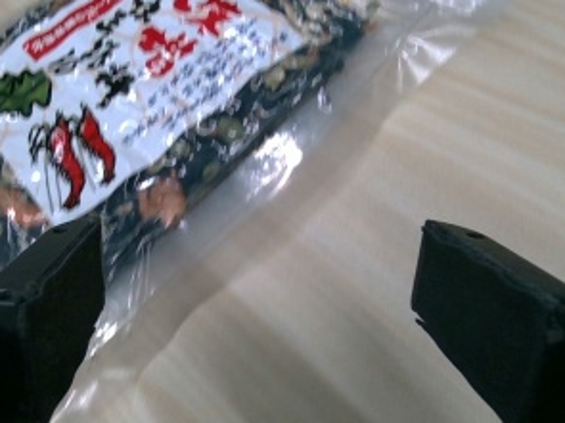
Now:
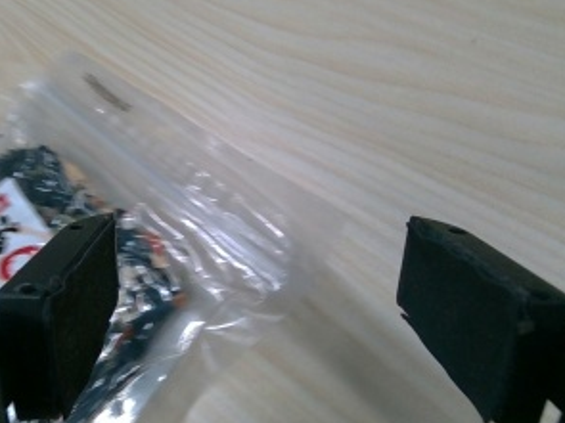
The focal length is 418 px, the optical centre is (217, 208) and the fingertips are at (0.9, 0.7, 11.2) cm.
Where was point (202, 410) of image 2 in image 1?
[397, 120]
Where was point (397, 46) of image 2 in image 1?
out of view
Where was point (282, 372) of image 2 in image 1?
[477, 87]
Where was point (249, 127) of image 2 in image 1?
out of view
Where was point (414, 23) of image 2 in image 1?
out of view
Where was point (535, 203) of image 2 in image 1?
out of view
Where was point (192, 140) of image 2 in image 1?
out of view
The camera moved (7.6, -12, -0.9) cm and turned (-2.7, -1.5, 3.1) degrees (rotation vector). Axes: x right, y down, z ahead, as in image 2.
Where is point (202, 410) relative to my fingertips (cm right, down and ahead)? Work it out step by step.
Same point in image 1: (397, 120)
Lens distortion: small
With the camera's turn undone = (397, 120) rotated by (2.7, 1.5, -3.1) degrees = (407, 88)
Shift in y = 88 − 410 = -322 px
Pixels from centre = 88 − 208 = -120 px
Depth = (focal length × move down − pixels from centre × move ahead) ÷ shift = (418 × (-12) − (-120) × (-0.9)) ÷ (-322) = (-5016 − 108) ÷ (-322) = -5124 ÷ (-322) = 15.9 cm
Right of the camera = (x − centre x) × depth ÷ focal length = (202 − 217) × 15.9 ÷ 418 = -0.6 cm
Down from the camera = (y − centre y) × depth ÷ focal length = (410 − 208) × 15.9 ÷ 418 = 7.7 cm
Offset = (right, down, depth) − fingertips = (-0.6, 7.7, 15.9) − (0.9, 0.7, 11.2) = (-1.5, 7.0, 4.7) cm
Between the fingers? no
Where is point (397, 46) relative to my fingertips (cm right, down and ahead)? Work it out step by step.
Same point in image 1: out of view, so can't triangulate
Depth ≈ 19.0 cm
Right of the camera = (x − centre x) × depth ÷ focal length = (397 − 217) × 19.0 ÷ 418 = 8.2 cm
Down from the camera = (y − centre y) × depth ÷ focal length = (46 − 208) × 19.0 ÷ 418 = -7.4 cm
Offset = (right, down, depth) − fingertips = (8.2, -7.4, 19.0) − (0.9, 0.7, 11.2) = (7.3, -8.1, 7.8) cm
Between the fingers? no
